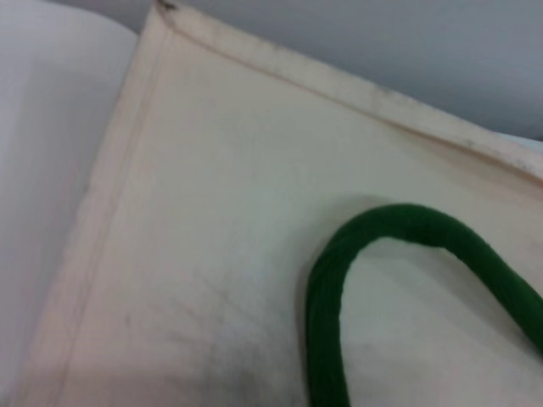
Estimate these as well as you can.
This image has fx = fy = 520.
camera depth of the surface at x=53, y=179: 22.0 cm
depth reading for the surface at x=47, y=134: 22.5 cm
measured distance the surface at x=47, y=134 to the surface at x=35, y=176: 2.0 cm
